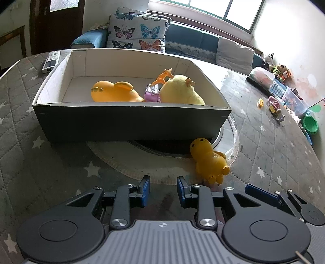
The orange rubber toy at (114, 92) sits 207 millimeters from the camera.
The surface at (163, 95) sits 218 millimeters from the camera.
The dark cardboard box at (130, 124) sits 188 millimeters from the camera.
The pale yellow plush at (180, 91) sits 204 millimeters from the camera.
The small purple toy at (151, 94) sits 219 millimeters from the camera.
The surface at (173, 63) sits 320 millimeters from the camera.
